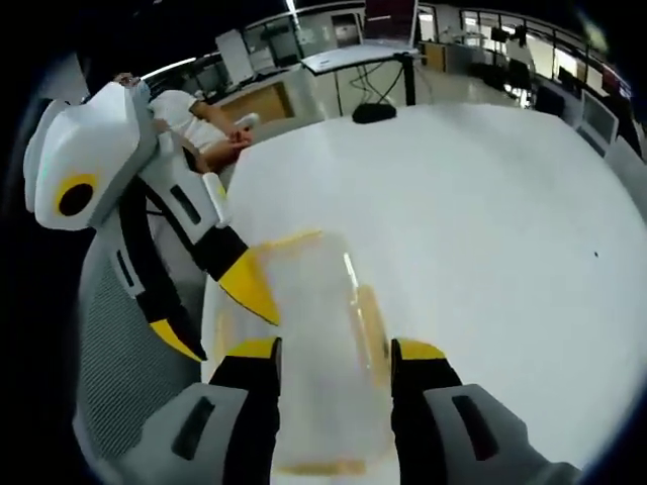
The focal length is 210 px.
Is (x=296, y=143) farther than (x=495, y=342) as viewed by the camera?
Yes

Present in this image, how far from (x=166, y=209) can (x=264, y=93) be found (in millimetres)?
1824

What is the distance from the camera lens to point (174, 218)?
0.301 ft

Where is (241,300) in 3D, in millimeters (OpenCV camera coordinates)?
(-51, 30, 109)

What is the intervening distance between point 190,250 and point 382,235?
7.55 inches

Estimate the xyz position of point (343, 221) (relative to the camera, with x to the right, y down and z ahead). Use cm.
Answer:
(1.3, -2.9, 25.9)

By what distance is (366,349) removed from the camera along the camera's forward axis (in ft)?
0.57

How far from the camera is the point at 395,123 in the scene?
1.241ft

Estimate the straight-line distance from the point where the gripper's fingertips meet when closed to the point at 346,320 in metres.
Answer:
0.07

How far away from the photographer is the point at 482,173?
0.26 m

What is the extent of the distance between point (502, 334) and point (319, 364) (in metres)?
0.18

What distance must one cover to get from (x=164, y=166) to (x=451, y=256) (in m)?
0.25

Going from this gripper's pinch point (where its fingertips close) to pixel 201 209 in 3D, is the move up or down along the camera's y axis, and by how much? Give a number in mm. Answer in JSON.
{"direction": "up", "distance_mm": 74}

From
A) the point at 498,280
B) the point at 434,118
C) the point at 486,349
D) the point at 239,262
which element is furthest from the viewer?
the point at 434,118

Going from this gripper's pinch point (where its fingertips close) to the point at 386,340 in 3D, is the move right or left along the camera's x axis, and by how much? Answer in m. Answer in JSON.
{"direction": "right", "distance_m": 0.037}

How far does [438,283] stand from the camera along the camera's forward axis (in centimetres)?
19.0

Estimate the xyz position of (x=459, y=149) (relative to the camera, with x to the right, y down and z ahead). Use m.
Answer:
(0.220, -0.168, 0.297)

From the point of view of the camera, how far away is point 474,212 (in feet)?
0.73

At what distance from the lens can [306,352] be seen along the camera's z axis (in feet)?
0.60

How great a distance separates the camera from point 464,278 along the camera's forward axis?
18.5cm

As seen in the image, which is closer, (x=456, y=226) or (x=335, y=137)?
(x=456, y=226)

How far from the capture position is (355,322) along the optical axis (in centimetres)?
19.0

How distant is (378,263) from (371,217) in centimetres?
6.3

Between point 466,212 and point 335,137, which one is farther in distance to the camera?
point 335,137

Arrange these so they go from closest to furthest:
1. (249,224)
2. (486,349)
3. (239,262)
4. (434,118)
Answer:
(239,262)
(486,349)
(249,224)
(434,118)

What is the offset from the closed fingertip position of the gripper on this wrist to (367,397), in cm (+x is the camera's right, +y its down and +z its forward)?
(1.8, 7.5, 2.1)

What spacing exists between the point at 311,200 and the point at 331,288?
0.445 ft
